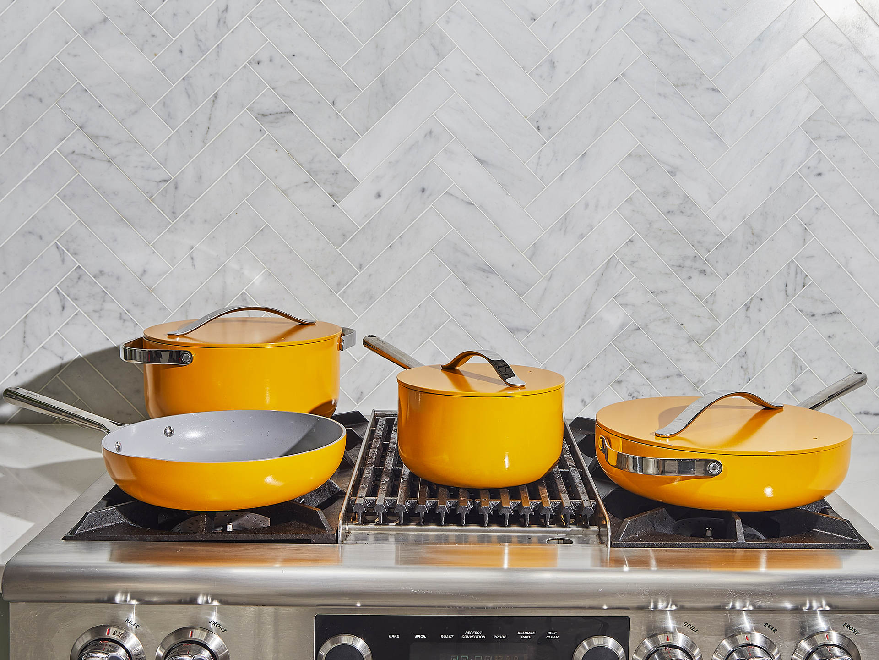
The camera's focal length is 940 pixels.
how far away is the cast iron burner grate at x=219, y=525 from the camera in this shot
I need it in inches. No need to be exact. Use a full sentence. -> From the lens, the cast iron burner grate at x=219, y=525 is about 43in away.
